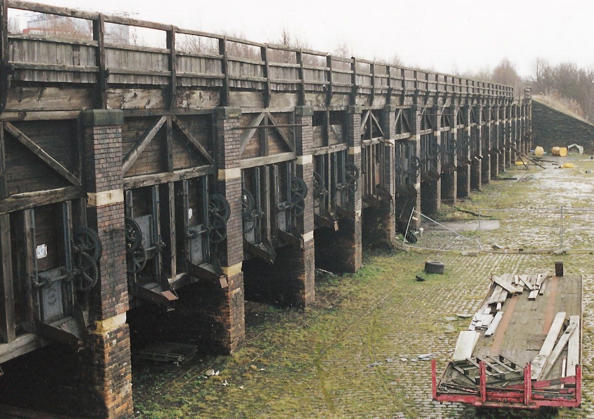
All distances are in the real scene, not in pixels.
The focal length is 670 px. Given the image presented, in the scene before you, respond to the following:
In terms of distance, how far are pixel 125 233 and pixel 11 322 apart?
2192mm

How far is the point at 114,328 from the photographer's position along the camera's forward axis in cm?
983

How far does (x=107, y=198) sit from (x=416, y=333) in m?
7.78

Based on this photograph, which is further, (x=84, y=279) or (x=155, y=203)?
(x=155, y=203)

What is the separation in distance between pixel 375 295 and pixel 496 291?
4191 millimetres

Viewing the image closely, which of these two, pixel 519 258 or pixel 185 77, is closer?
pixel 185 77

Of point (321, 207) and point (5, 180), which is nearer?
point (5, 180)

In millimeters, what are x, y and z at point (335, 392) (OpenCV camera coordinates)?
(658, 3153, 11605)

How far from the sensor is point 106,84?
9.54 meters

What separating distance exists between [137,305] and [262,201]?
4391 mm

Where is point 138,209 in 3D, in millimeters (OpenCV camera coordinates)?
(-2620, -8, 11068)

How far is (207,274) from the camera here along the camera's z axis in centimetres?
1240

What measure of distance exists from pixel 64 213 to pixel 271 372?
508cm

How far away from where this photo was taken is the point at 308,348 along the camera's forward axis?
13.7 meters

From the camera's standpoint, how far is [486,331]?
37.8 ft

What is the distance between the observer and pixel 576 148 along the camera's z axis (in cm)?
6546

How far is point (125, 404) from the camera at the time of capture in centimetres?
1004

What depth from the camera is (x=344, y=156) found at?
19.3m

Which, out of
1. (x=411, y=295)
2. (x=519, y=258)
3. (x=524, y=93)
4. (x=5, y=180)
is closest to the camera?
(x=5, y=180)

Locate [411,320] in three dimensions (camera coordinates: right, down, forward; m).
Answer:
(2.64, 2.57, 15.52)

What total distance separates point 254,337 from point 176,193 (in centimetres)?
393

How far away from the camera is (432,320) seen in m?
15.5

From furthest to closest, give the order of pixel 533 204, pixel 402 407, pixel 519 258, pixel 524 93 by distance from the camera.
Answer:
pixel 524 93
pixel 533 204
pixel 519 258
pixel 402 407
